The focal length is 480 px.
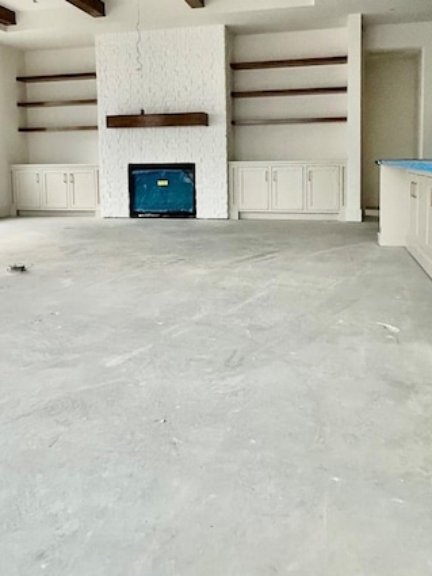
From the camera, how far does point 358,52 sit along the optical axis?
616 centimetres

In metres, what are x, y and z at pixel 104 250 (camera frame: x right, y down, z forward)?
(-1.16, -0.44, 5.03)

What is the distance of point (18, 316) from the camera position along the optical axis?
295cm

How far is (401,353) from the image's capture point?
2.35m

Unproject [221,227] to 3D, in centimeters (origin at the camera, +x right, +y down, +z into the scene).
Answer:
(8, -91, 664)

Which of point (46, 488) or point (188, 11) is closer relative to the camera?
point (46, 488)

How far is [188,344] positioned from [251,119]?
5.88 metres

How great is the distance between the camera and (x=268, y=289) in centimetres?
343

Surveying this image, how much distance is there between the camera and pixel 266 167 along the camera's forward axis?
23.4ft

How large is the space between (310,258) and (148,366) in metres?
2.58

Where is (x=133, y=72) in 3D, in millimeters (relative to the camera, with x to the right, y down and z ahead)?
(-1348, -3515, 7190)

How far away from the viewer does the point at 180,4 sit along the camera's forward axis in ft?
19.6

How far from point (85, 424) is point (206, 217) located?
5.95 m

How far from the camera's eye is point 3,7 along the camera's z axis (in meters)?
6.31

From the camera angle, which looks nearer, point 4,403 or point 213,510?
point 213,510

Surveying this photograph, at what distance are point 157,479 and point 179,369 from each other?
0.71m

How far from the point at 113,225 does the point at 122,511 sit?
588cm

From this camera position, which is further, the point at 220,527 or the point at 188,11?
the point at 188,11

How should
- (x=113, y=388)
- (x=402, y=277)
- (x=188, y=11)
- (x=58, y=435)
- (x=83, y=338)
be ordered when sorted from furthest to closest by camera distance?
(x=188, y=11), (x=402, y=277), (x=83, y=338), (x=113, y=388), (x=58, y=435)

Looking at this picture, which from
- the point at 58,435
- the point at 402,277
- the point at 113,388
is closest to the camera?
the point at 58,435

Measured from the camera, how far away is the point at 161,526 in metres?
1.35

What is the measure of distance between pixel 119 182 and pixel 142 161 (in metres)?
0.52

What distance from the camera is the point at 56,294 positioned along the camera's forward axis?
11.1ft
